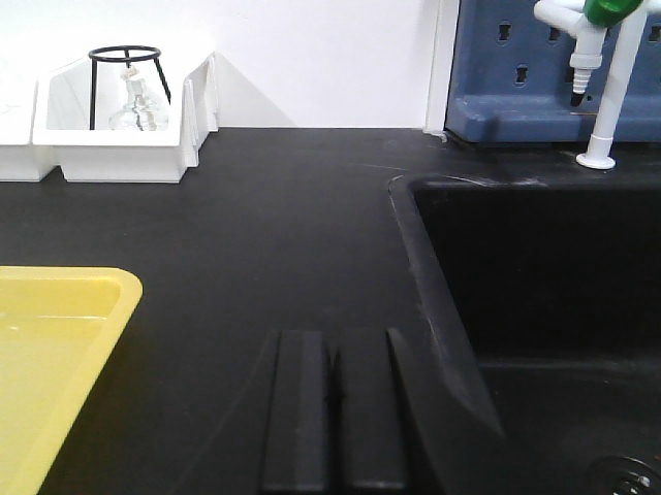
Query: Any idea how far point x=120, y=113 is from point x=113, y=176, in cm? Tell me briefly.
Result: Close to 9.3 cm.
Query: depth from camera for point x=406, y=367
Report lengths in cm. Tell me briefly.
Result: Depth: 9.8 cm.
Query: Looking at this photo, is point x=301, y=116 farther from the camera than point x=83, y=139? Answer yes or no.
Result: yes
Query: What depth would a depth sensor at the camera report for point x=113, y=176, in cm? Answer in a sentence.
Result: I'd say 58.4 cm.
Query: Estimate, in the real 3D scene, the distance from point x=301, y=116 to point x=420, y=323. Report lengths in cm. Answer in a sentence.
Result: It's about 47.4 cm.
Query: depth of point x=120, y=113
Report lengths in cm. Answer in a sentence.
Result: The camera is 62.8 cm from point x=120, y=113.
